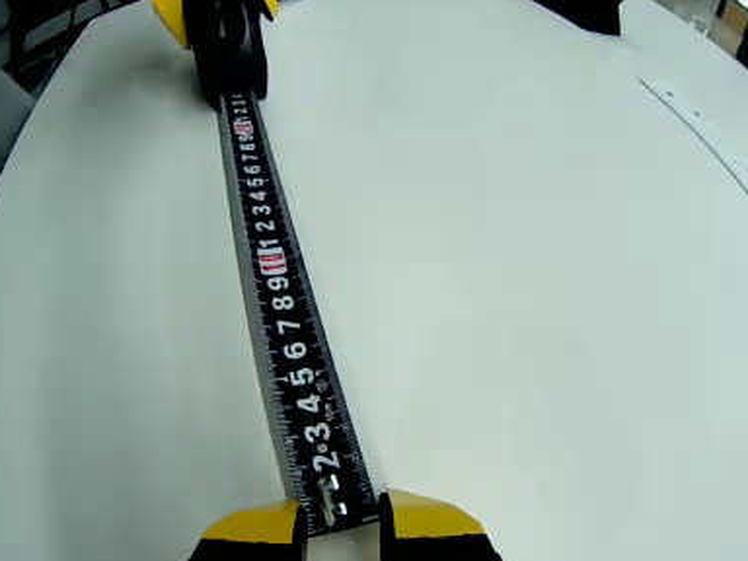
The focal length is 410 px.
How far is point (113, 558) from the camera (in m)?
0.116
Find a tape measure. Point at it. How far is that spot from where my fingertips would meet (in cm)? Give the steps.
Where the fingertips would meet: pixel (343, 493), depth ≈ 12.5 cm
Tape measure: pixel (308, 415), depth ≈ 13.4 cm
Ahead = object depth - fingertip depth = 13.4 - 12.5 = 0.9 cm
Right of the fingertips ≈ -1.1 cm
Down from the fingertips ≈ -2.5 cm
Straight-line distance = √(ahead² + right² + down²) = √(0.9² + (-1.1)² + (-2.5)²) = 2.9 cm
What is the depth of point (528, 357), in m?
0.149
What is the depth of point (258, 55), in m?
0.221
